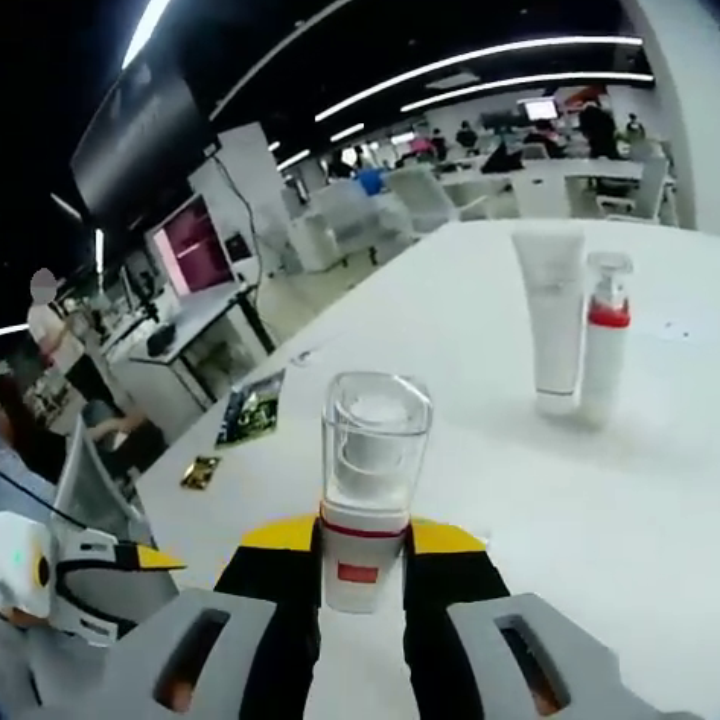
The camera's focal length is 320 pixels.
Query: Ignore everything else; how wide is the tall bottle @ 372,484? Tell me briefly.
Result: Something like 0.027 m.
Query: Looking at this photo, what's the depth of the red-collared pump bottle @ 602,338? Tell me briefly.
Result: Depth: 0.201 m.
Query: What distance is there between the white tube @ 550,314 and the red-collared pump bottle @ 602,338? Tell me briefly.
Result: Somewhere around 0.049 m.
